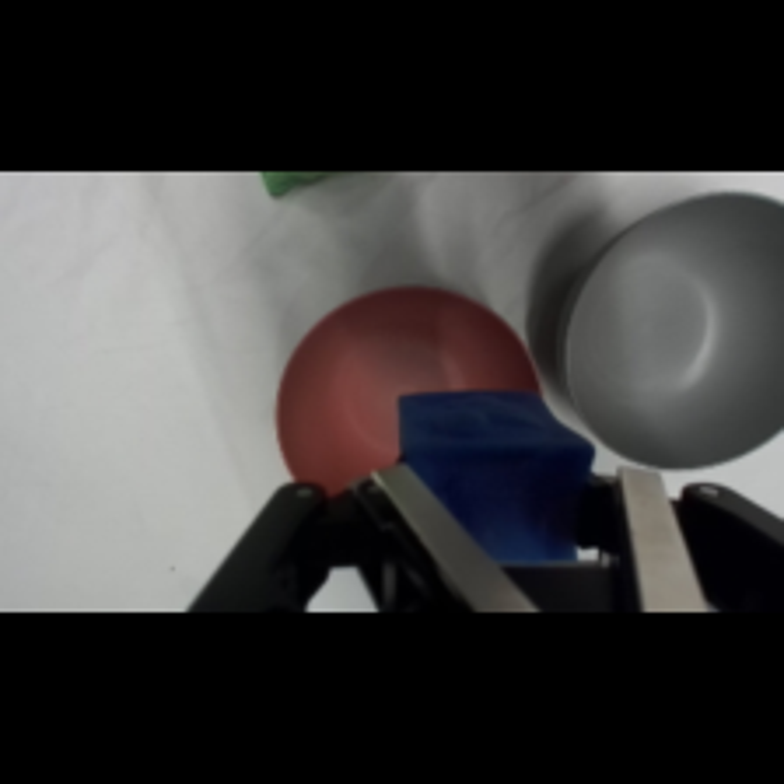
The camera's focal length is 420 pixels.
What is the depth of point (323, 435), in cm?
31.1
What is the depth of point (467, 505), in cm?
12.5
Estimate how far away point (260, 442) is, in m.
0.337
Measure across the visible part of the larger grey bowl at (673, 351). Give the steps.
Actual size ~ 17.0 cm
Edges: (673, 208), (673, 467)
Apparent size = 467 - 208 = 259 px
